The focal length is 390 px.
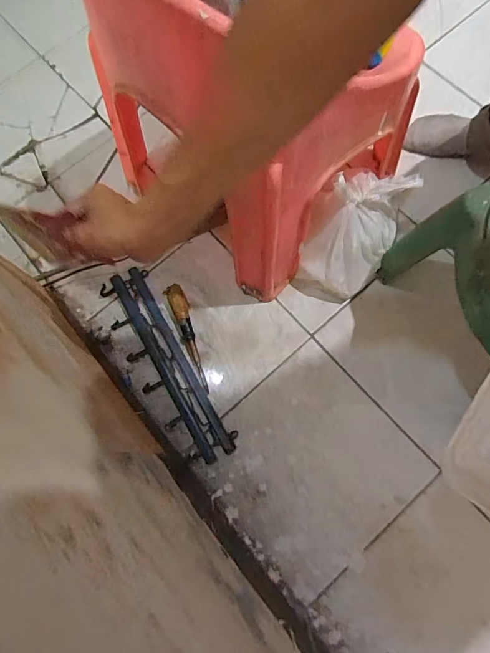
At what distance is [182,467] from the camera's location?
63.8 cm

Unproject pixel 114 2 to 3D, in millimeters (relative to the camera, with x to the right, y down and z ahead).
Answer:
(-128, -317, 385)

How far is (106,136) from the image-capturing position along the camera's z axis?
0.855 meters

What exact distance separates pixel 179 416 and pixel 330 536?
0.999 feet

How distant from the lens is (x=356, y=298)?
2.341 ft

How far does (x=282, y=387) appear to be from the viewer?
68.5 centimetres

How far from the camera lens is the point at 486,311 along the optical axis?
0.445m

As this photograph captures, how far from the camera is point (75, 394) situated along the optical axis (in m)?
0.412

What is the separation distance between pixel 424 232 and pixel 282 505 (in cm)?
47.3

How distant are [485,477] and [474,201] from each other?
1.059 feet

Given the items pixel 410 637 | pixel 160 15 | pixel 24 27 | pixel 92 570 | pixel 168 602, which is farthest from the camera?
pixel 24 27

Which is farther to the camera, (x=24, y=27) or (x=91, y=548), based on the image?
(x=24, y=27)

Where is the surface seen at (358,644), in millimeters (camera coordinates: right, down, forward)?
(164, 461, 571)

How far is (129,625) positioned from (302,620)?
46.8 centimetres

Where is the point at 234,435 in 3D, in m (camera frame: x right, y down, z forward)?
(-0.018, 0.184, 0.665)

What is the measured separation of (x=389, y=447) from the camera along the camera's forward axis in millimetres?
648

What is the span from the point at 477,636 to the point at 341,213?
0.666 m

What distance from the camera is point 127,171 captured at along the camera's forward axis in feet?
2.546

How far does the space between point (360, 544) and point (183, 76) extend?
670mm

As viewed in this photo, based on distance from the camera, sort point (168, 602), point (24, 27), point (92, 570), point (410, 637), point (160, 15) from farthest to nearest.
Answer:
point (24, 27) > point (410, 637) > point (160, 15) > point (168, 602) > point (92, 570)

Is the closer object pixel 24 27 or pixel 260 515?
pixel 260 515

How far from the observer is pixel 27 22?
3.433 feet

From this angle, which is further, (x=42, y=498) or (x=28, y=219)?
(x=28, y=219)
